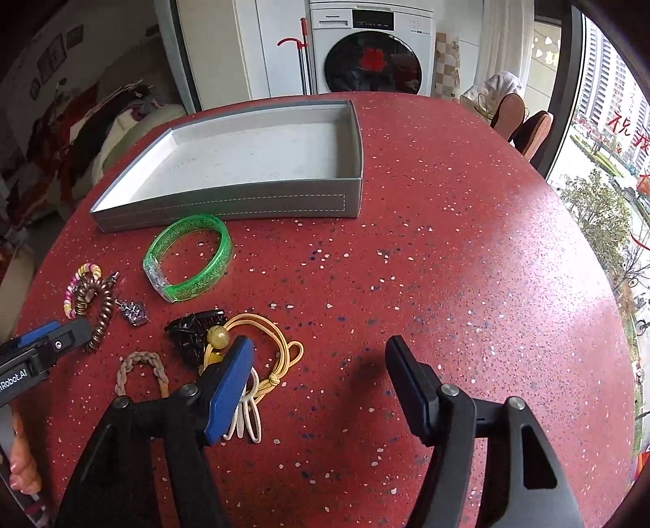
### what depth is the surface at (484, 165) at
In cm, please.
roughly 23.2 centimeters

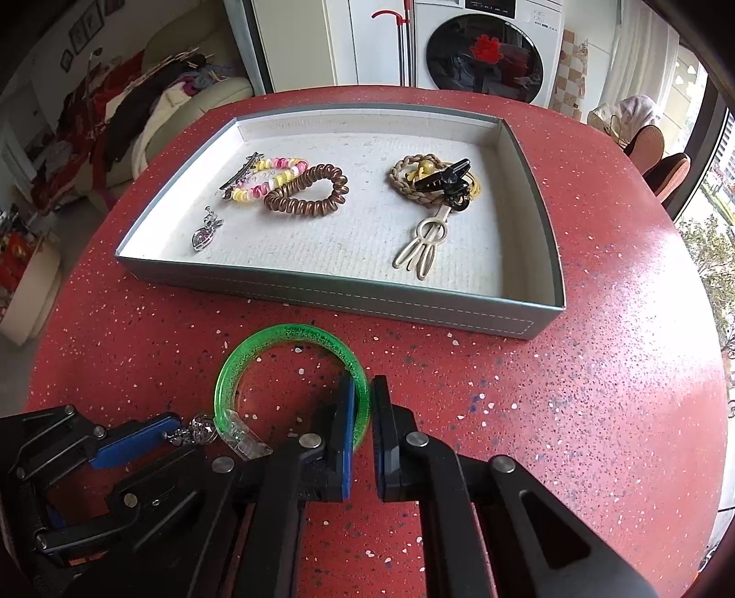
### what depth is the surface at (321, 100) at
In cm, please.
roughly 31.9 centimeters

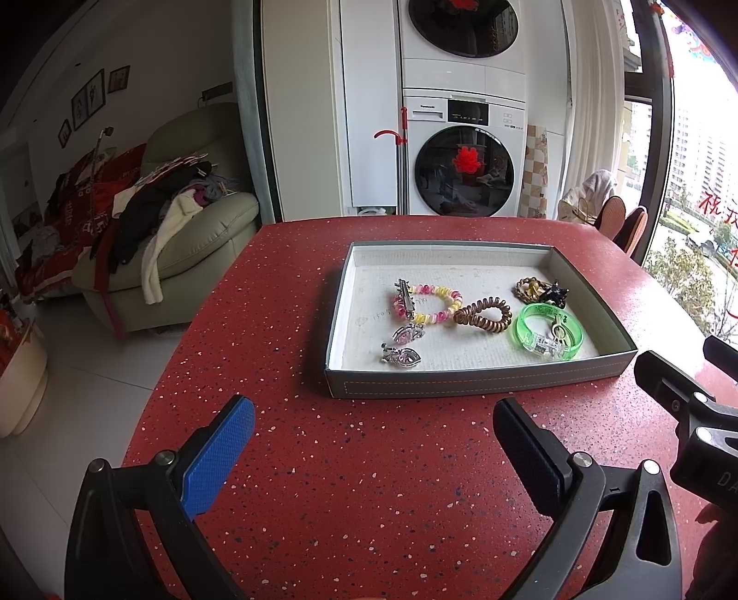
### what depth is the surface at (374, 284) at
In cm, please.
roughly 33.7 centimeters

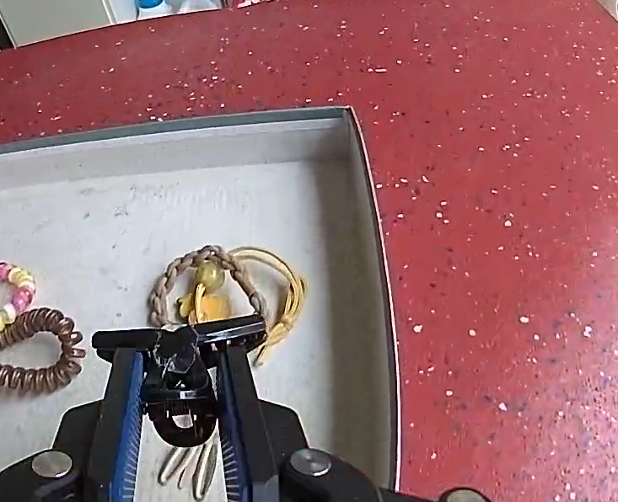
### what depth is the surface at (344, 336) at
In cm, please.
roughly 22.0 centimeters

